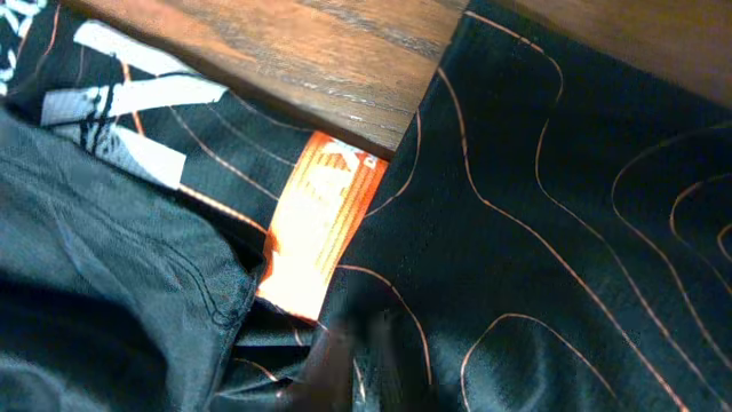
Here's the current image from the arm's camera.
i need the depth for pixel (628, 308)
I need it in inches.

Approximately 3.5 in.

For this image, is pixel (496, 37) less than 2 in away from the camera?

No

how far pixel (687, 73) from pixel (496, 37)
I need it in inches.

I get 2.1 in.

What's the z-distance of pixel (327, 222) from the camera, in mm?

The camera is 109 mm from pixel (327, 222).

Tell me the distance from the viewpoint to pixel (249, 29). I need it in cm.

It's roughly 11.6 cm from the lens.

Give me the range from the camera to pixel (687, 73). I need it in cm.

10.1 cm or so.

